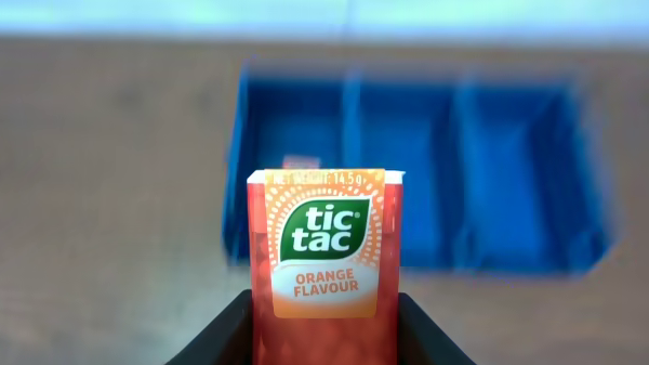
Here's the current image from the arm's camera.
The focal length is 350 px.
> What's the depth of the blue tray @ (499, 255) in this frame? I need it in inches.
In camera coordinates, the blue tray @ (499, 255) has a depth of 13.1 inches.
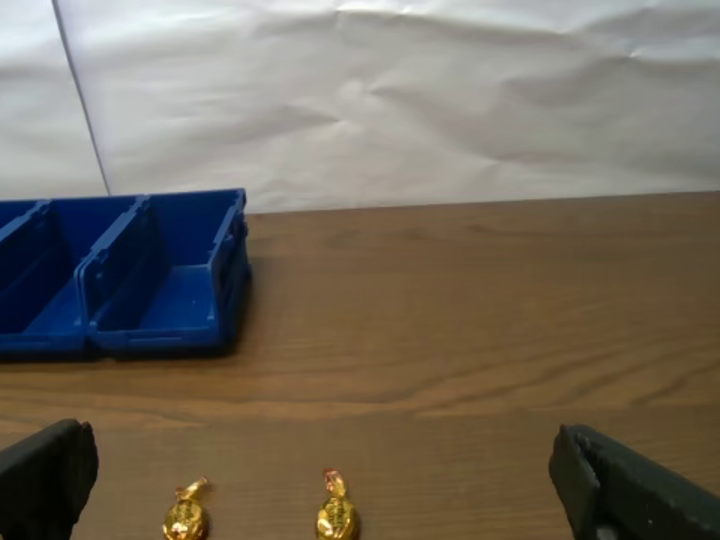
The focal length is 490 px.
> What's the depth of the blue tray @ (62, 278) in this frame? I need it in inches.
In camera coordinates, the blue tray @ (62, 278) has a depth of 18.3 inches.
